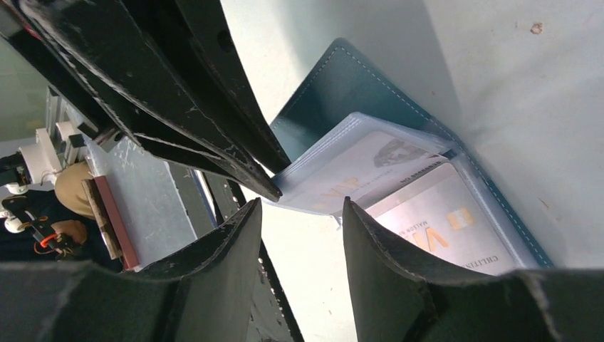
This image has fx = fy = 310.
the surface at column 140, row 33 camera range	10.2 centimeters.
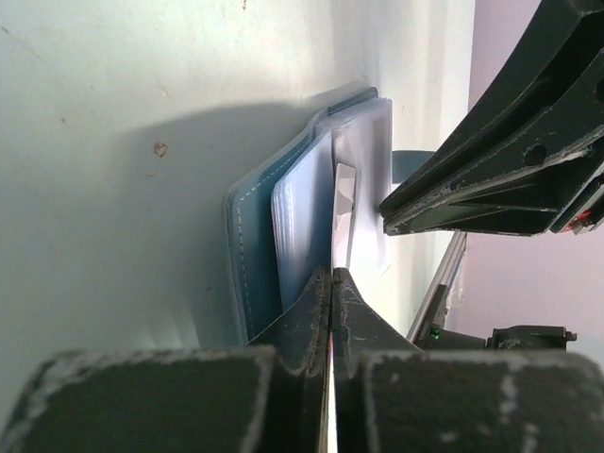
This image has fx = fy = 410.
the surface at column 33, row 338 camera range	8.7 centimeters.
